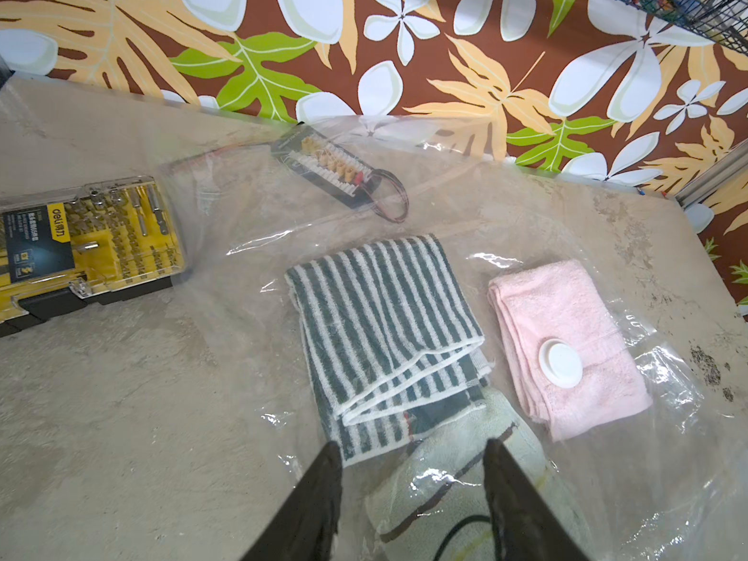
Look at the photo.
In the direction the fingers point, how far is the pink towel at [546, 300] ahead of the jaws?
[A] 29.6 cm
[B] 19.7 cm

A

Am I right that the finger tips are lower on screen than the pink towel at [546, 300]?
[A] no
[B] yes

B

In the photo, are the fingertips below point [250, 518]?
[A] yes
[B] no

B

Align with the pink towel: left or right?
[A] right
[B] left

A

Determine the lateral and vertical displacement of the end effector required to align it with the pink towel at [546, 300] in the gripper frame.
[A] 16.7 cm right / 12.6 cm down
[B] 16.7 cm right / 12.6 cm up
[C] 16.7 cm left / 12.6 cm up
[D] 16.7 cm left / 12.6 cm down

A

